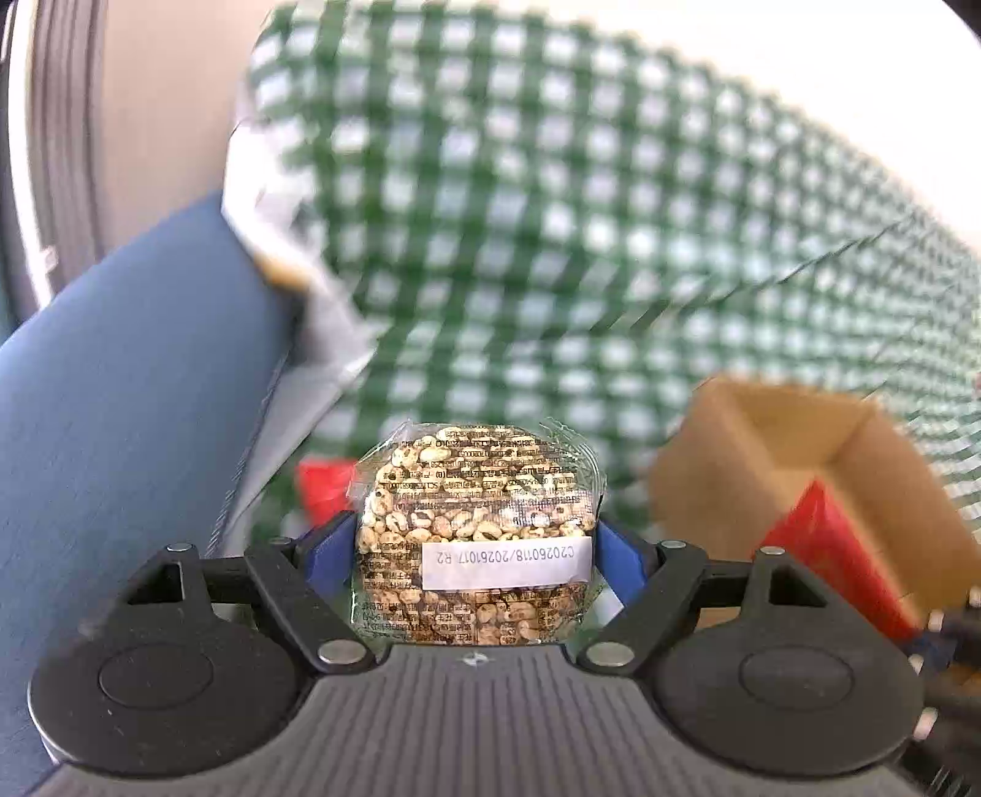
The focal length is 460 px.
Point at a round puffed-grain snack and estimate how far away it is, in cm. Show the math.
Location: (473, 491)
Edge pixels: (354, 534), (596, 535)
Span in pixels = √((596 - 354)² + (535 - 534)²) = 242 px
Physical span ≈ 6.7 cm
Distance = focal length × physical span / span in pixels = 460 × 6.7 / 242 = 12.7 cm
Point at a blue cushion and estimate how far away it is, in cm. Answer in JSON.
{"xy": [123, 399], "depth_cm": 18.2}
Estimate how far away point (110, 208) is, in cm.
57.6
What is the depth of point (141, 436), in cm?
18.1
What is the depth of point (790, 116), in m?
0.46
